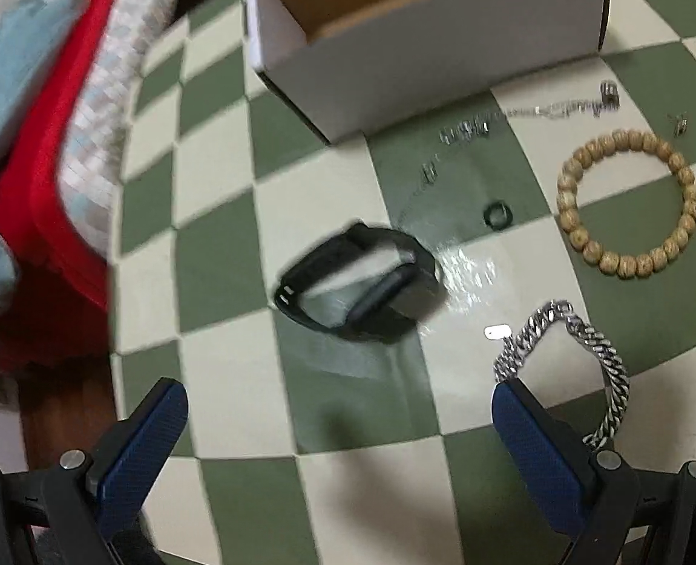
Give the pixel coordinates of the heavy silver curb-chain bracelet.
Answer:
[574,364]

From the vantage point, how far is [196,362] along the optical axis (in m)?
0.21

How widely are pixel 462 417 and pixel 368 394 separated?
0.04m

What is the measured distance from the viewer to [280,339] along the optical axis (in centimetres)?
18.8

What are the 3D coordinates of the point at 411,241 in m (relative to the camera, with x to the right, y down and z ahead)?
(0.026, -0.017, 0.150)

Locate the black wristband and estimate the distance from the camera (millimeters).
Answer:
(356, 282), 178 millimeters

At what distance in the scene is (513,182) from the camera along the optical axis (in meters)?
0.15

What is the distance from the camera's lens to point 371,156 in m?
0.19

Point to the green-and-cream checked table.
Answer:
[238,503]

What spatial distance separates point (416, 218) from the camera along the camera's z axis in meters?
0.17

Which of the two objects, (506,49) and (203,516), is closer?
(506,49)

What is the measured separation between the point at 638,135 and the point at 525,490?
0.558 feet

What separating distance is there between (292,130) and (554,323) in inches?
7.12

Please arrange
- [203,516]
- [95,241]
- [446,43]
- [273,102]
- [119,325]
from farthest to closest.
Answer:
[95,241] > [119,325] > [273,102] > [203,516] > [446,43]

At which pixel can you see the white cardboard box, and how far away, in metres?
[432, 43], 0.138 metres

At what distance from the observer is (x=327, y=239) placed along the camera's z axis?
0.550 feet

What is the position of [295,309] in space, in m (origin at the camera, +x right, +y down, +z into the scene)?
(-0.026, 0.013, 0.181)

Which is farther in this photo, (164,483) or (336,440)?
(164,483)

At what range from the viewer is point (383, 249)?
0.18 metres

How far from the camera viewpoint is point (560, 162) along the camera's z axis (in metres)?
0.15

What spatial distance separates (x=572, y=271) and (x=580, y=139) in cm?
6.6
